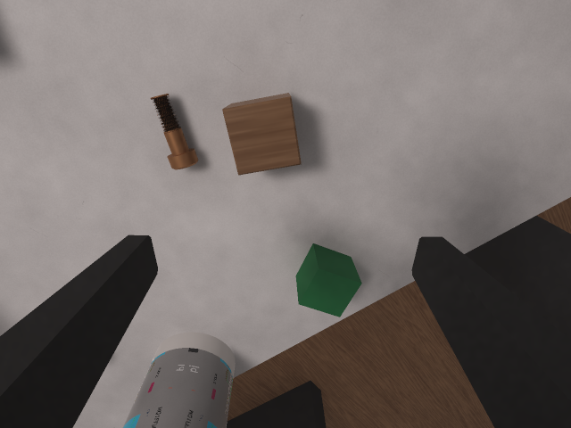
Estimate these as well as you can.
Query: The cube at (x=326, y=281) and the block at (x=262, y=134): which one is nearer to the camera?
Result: The block
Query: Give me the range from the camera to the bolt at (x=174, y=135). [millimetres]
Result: 158mm
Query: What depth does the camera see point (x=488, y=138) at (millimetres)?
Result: 176mm
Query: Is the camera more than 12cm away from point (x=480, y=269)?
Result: No
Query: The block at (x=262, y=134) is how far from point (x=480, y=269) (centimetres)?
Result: 10.3cm
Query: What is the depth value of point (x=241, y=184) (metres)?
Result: 0.184m
